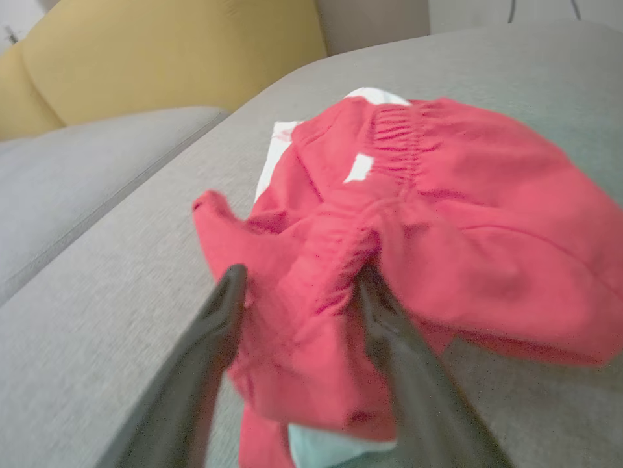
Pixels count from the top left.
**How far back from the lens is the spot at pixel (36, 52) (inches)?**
44 inches.

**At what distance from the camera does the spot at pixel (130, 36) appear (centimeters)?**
The spot at pixel (130, 36) sits about 75 centimeters away.

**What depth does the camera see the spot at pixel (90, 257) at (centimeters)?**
Roughly 28 centimeters.

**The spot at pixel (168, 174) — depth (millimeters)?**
About 376 millimeters.

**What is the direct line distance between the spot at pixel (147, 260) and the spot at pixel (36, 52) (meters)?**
approx 1.42 meters

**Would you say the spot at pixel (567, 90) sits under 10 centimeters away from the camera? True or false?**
false

